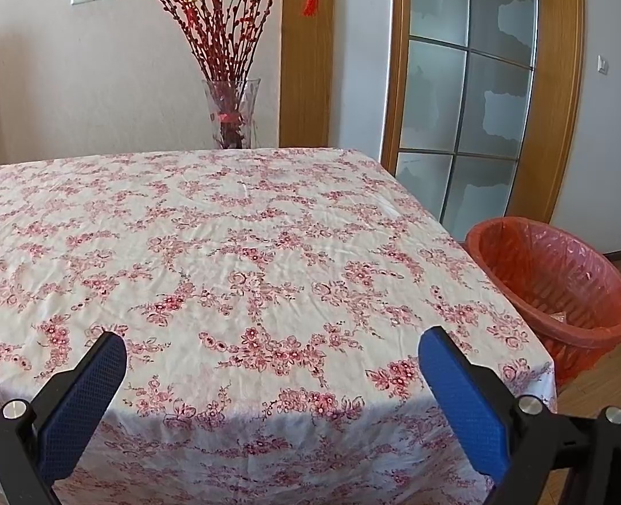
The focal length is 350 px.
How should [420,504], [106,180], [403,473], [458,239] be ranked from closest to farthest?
[403,473]
[420,504]
[106,180]
[458,239]

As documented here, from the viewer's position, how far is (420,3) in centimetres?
116.7

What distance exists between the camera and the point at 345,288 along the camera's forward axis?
0.326 metres

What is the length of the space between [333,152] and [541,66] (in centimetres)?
148.4

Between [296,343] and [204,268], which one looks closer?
[296,343]

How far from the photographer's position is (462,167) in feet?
5.332

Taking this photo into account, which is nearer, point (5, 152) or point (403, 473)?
point (403, 473)

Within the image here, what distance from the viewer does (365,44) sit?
3.228 feet

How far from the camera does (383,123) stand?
3.740ft

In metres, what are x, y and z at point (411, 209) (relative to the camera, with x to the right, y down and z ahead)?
(0.147, -0.061, 0.495)

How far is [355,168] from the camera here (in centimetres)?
63.9

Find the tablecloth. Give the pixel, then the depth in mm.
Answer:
(172, 260), 339 mm

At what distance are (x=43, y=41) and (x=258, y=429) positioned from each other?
126.5cm

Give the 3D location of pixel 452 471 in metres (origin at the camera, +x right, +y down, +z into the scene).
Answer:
(0.170, 0.254, 0.329)

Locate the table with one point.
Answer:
(476, 483)

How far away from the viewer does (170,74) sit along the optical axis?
0.925m

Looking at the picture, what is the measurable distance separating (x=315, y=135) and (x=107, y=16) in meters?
0.792

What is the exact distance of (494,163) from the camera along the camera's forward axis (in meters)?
1.648

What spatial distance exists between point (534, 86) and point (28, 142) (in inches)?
89.74
